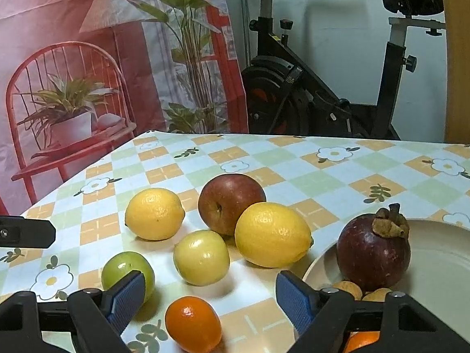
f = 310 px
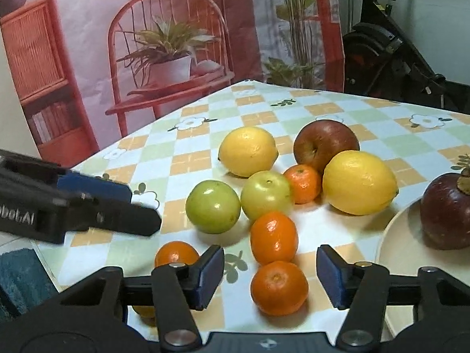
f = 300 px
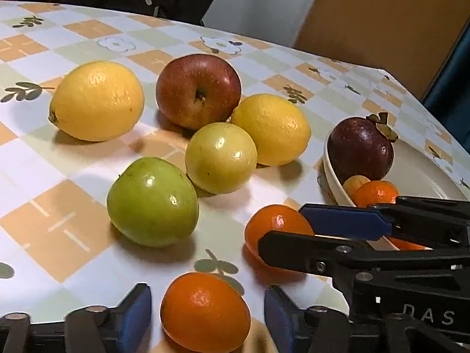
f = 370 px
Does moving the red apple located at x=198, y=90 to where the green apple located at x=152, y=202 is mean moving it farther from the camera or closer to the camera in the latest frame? closer
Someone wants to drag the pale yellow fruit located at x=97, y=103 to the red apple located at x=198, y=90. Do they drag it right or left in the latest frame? right
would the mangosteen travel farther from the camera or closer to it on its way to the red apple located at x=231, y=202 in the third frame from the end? farther
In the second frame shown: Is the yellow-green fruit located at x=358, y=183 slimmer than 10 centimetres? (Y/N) Y
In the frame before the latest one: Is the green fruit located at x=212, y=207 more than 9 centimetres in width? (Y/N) N
